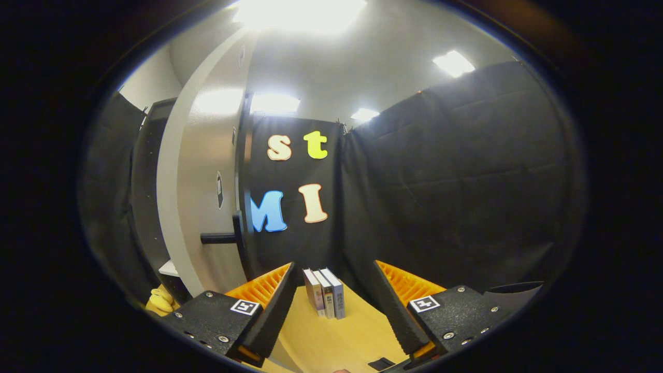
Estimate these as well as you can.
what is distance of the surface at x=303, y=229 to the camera 115.8 cm
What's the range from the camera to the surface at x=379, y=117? 104.2 cm
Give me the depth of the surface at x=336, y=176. 135.3 cm
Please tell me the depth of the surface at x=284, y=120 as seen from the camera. 128.3 cm
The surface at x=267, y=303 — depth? 7.7 cm
